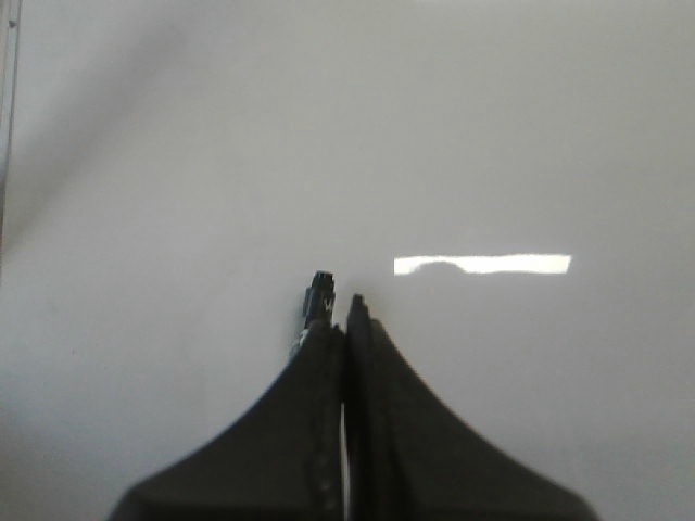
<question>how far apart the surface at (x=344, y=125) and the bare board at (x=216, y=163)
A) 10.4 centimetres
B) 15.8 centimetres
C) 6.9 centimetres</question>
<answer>A</answer>
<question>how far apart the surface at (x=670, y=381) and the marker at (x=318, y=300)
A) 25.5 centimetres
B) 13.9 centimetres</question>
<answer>A</answer>
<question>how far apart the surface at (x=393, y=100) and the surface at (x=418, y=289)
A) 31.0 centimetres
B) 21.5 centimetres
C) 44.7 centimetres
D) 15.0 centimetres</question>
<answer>D</answer>
